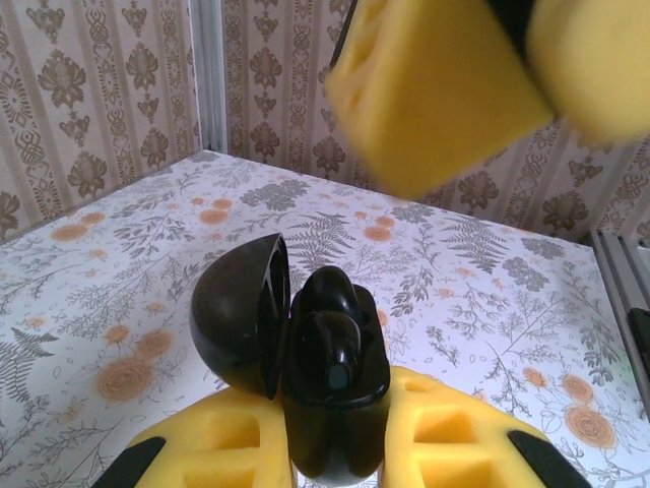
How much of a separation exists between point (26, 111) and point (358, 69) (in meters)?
0.586

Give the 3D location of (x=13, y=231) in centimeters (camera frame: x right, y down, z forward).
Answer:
(-41.9, -1.8, 52.0)

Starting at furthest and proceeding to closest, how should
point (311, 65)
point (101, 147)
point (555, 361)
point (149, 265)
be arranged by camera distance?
point (311, 65) → point (101, 147) → point (149, 265) → point (555, 361)

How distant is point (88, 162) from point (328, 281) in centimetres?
63.9

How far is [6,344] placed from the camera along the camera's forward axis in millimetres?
354

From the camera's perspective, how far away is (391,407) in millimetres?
70

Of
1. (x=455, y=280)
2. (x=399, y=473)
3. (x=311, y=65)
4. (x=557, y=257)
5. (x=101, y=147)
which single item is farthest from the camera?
(x=311, y=65)

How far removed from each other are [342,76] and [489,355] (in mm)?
380

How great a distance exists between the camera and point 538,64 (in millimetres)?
41

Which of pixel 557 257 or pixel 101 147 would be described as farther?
pixel 101 147

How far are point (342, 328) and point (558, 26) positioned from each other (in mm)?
54

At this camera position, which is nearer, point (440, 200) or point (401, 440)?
point (401, 440)

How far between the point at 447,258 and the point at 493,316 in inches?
4.50

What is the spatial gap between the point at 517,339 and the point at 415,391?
15.48 inches

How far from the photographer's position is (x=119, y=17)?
57.9 cm

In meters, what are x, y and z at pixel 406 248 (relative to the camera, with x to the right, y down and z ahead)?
(0.108, 0.005, 0.549)

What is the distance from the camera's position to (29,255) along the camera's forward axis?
18.17 inches

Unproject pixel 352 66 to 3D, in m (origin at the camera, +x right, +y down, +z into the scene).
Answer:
(0.005, -0.037, 0.082)

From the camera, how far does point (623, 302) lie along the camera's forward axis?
48.9 centimetres

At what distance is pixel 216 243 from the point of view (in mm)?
517

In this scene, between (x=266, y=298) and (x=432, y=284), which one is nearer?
(x=266, y=298)

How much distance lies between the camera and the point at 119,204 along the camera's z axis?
0.578 meters

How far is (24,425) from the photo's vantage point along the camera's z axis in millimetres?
295
